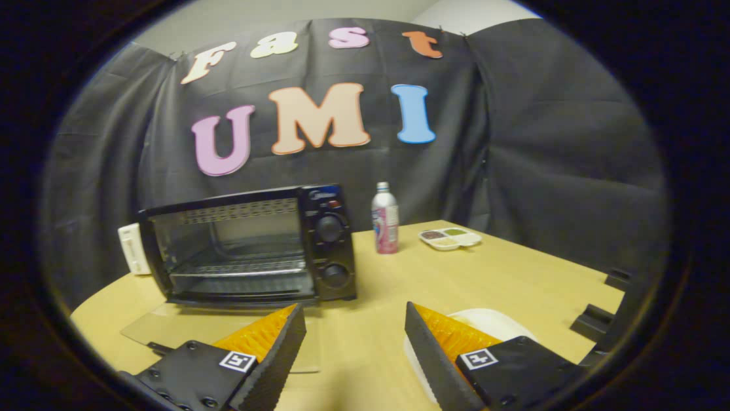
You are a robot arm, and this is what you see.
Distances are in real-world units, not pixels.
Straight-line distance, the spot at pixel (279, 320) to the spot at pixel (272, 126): seventy-eight centimetres.
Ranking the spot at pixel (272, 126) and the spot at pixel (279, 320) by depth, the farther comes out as the spot at pixel (272, 126).
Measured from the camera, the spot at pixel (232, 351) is six centimetres away.
